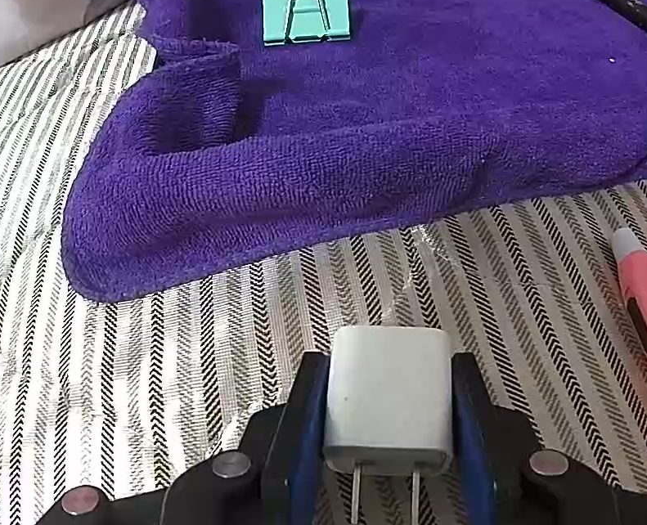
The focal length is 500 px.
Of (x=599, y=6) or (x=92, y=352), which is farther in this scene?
(x=599, y=6)

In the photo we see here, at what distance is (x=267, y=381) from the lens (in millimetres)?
129

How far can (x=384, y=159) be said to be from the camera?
129 mm

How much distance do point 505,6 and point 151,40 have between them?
19.0cm

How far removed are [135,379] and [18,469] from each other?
1.85 inches

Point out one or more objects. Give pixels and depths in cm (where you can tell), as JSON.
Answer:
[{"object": "black stick", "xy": [623, 2], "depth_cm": 23.1}, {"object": "white charger plug", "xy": [388, 407], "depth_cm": 9.6}, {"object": "purple towel", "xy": [438, 100]}, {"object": "green binder clip", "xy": [307, 6], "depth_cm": 21.5}]

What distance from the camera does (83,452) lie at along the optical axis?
11.9cm

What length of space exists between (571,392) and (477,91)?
0.416 ft

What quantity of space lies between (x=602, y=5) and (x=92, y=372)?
32.2 cm

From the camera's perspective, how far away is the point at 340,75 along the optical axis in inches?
7.91

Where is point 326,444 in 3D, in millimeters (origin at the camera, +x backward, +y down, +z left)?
(-94, 36, 0)

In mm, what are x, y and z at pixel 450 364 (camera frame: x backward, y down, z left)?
(-103, 22, -27)

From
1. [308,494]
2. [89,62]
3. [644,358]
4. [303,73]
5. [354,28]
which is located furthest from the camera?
[89,62]

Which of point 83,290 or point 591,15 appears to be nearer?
point 83,290

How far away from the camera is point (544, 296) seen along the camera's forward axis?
13.6 centimetres

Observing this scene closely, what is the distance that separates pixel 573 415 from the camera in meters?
0.11

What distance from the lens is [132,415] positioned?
0.12 meters

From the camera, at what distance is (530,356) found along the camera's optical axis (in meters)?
0.13
